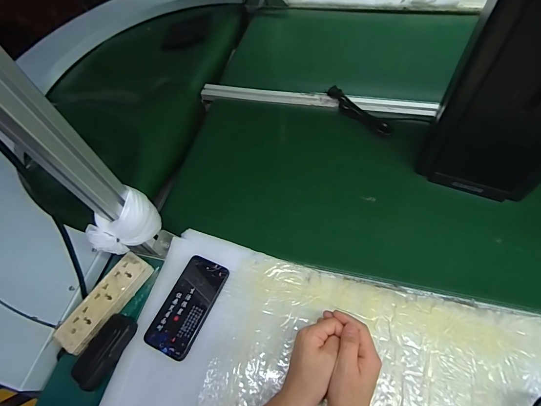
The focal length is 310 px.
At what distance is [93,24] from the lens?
1058mm

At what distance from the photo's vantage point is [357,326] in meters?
0.42

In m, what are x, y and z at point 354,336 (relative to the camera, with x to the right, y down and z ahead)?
(0.109, 0.172, 0.403)

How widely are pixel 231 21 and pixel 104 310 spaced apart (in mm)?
911

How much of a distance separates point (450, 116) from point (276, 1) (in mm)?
762

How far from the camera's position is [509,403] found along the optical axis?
1.359 feet

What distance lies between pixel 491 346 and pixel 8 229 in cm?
86.3

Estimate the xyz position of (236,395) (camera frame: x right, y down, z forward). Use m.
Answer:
(-0.049, 0.278, 0.450)

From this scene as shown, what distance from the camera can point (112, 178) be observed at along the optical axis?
0.42 meters

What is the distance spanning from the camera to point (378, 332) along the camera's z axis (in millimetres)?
472

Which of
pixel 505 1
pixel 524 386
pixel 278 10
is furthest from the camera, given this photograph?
pixel 278 10

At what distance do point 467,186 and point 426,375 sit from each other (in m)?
0.35

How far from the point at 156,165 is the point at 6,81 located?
452 millimetres

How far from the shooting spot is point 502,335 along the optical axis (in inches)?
17.73

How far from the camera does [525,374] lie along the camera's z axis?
42.6cm

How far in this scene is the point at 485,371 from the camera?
43.3cm

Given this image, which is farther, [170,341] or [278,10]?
[278,10]

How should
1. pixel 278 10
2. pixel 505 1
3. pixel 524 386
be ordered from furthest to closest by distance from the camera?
pixel 278 10 > pixel 524 386 > pixel 505 1

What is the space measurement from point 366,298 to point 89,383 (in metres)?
0.44

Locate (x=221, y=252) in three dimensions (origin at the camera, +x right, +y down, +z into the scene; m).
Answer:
(-0.087, 0.088, 0.562)

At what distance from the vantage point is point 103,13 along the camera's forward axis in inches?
42.25

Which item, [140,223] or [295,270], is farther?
[295,270]

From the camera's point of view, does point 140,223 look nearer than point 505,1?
No
